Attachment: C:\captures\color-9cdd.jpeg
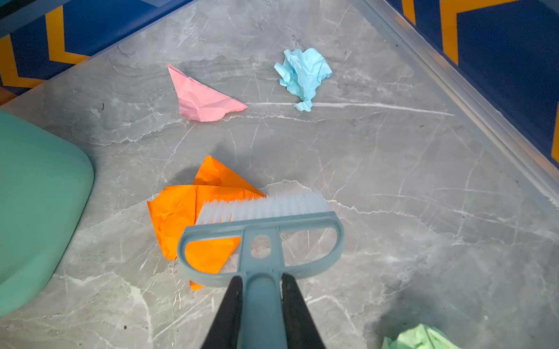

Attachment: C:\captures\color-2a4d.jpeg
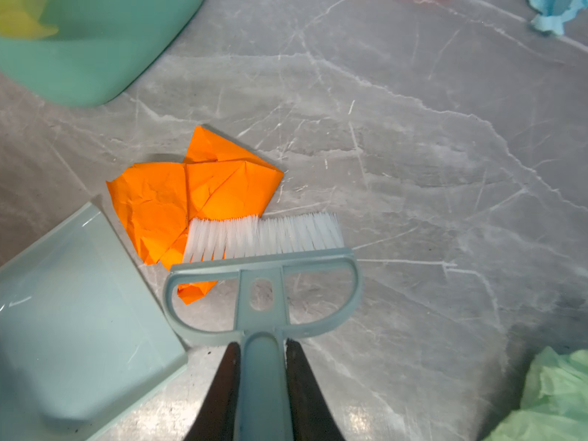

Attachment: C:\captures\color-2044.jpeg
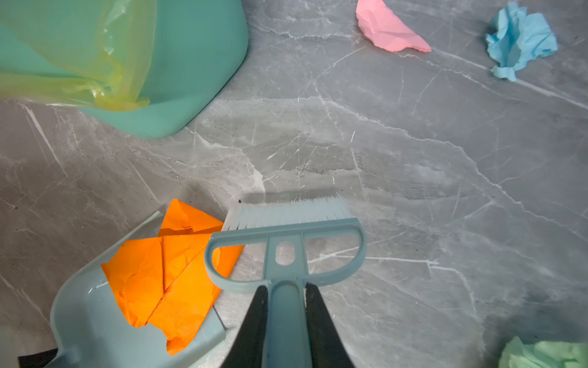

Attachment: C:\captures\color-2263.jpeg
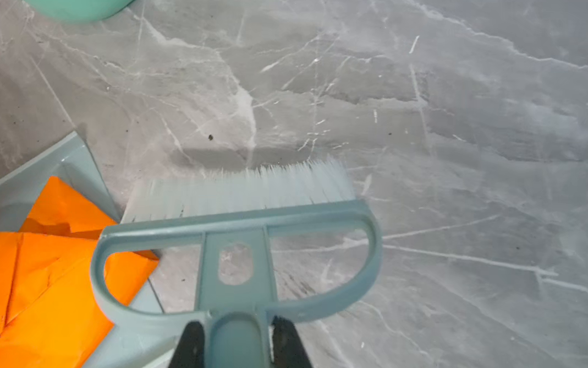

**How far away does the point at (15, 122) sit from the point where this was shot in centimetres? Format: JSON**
{"result_cm": 21.7}

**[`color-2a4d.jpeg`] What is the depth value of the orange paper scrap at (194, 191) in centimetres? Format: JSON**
{"result_cm": 16.7}

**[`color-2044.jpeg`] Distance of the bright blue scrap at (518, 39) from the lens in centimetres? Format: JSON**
{"result_cm": 19.4}

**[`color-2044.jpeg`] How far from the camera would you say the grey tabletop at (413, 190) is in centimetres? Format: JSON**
{"result_cm": 19.2}

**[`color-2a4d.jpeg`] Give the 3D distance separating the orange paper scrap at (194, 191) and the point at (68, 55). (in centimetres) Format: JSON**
{"result_cm": 10.8}

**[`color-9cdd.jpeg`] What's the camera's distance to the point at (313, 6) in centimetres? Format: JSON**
{"result_cm": 29.3}

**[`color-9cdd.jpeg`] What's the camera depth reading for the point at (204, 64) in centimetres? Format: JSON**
{"result_cm": 28.3}

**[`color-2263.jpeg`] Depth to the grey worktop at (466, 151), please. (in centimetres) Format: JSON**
{"result_cm": 21.5}

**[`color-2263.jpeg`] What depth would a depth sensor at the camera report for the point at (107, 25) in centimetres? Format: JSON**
{"result_cm": 22.5}

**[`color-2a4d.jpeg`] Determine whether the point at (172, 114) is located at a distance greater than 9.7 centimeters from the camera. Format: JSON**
{"result": true}

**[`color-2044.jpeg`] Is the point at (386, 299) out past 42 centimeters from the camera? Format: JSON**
{"result": false}

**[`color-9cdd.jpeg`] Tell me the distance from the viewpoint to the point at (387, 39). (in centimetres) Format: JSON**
{"result_cm": 27.3}

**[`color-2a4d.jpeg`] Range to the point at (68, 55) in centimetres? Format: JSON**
{"result_cm": 13.3}

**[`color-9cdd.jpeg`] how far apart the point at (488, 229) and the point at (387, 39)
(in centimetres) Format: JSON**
{"result_cm": 21.9}

